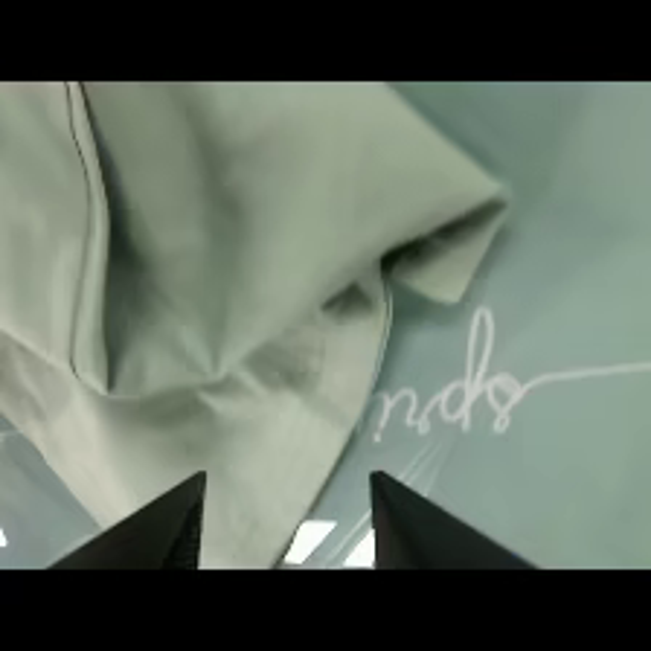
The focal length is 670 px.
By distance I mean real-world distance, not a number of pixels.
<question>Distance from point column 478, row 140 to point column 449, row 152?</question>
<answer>Roughly 9 millimeters</answer>
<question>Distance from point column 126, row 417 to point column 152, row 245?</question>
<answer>Roughly 89 millimeters</answer>
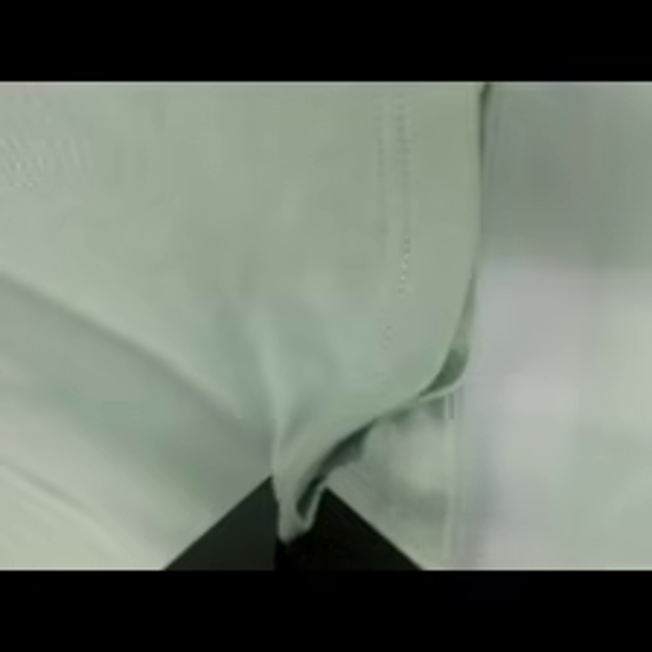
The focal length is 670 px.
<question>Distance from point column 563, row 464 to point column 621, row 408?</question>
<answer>Roughly 24 millimeters</answer>
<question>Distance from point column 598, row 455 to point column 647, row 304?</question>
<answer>Roughly 45 millimeters</answer>
